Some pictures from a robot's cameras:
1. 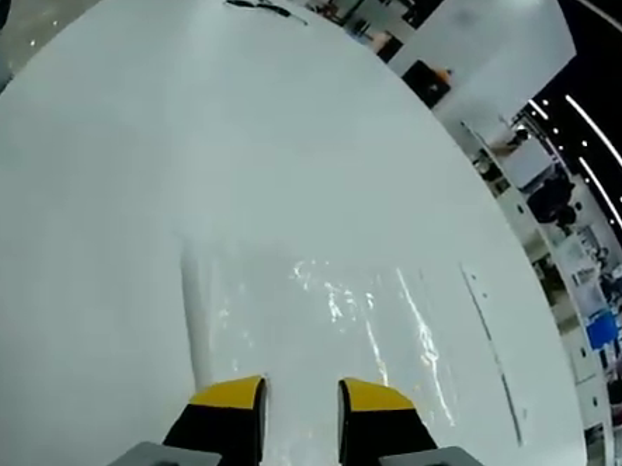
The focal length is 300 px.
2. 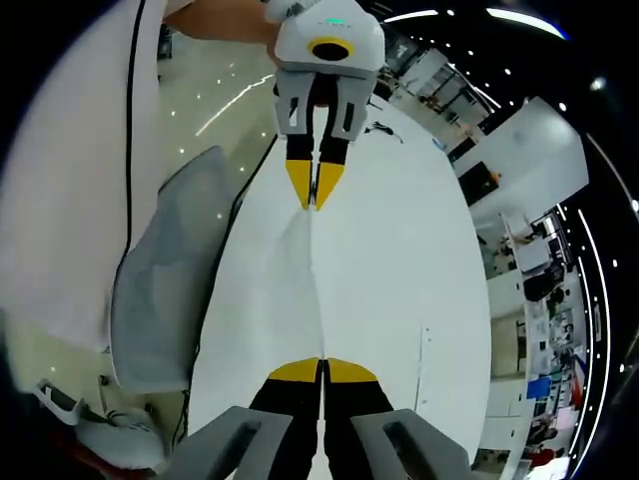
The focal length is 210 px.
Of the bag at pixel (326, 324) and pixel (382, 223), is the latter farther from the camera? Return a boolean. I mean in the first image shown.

true

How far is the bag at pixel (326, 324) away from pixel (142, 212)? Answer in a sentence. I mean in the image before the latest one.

Pixel (142, 212) lies at a distance from the bag at pixel (326, 324) of about 15.0 centimetres.

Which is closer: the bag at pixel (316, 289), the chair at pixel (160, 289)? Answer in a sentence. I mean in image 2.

Comparing the bag at pixel (316, 289) with the chair at pixel (160, 289), the nearer to the camera is the chair.

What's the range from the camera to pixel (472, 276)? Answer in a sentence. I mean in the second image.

The depth of pixel (472, 276) is 82.2 centimetres.

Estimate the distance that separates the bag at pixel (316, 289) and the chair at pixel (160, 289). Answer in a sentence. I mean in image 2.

The chair at pixel (160, 289) lies at a distance from the bag at pixel (316, 289) of about 31.7 centimetres.

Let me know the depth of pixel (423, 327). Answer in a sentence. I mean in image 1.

The depth of pixel (423, 327) is 26.8 centimetres.

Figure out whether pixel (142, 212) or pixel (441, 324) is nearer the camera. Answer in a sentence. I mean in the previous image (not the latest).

Comparing how far pixel (441, 324) and pixel (142, 212) are from the camera, the nearer is pixel (142, 212).

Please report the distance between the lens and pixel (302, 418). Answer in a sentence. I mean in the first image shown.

Along the camera's viewing axis, pixel (302, 418) is 15.4 centimetres out.

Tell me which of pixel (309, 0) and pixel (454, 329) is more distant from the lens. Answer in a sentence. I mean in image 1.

Of the pair pixel (309, 0) and pixel (454, 329), the one farther out is pixel (309, 0).

